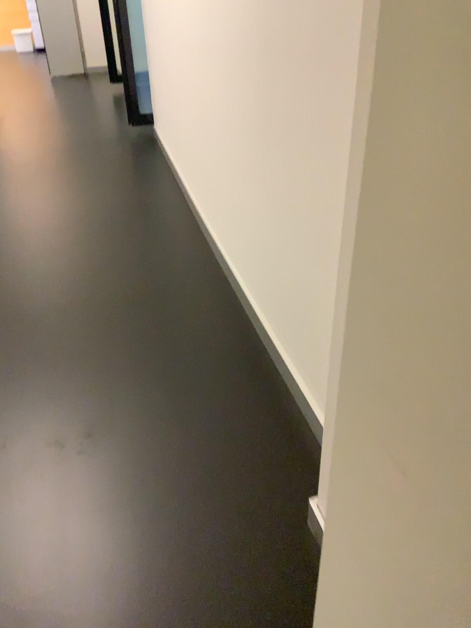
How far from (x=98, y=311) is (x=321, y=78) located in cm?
132

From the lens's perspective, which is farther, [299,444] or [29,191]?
[29,191]

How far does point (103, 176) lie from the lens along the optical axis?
3430mm

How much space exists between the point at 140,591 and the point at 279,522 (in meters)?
0.35

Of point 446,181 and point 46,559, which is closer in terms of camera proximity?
point 446,181

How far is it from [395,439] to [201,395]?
117 cm

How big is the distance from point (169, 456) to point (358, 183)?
1.08 m

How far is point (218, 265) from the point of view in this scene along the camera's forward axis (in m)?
2.34

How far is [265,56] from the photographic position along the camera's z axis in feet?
4.61

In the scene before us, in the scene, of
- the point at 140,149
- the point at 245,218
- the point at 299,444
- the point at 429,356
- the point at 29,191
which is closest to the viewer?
the point at 429,356

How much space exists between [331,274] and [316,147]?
0.95ft

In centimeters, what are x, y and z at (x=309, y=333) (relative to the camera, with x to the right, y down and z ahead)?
(21, 7, 144)

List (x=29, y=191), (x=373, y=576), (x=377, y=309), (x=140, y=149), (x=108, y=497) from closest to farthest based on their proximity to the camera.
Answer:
(x=377, y=309) < (x=373, y=576) < (x=108, y=497) < (x=29, y=191) < (x=140, y=149)

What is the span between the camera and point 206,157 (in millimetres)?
2318

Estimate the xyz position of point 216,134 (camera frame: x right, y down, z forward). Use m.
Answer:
(-0.07, -0.69, 2.08)

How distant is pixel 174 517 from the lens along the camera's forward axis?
1.28 meters

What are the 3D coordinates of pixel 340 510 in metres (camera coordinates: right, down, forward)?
(0.15, 0.28, 0.71)

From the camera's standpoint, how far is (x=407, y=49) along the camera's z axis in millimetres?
401

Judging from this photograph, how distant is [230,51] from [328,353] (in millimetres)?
1115

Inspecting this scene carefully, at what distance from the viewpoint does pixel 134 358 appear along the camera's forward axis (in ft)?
5.96

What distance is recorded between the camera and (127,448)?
4.84ft

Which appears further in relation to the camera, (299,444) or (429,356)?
(299,444)

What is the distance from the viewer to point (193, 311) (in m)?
2.05
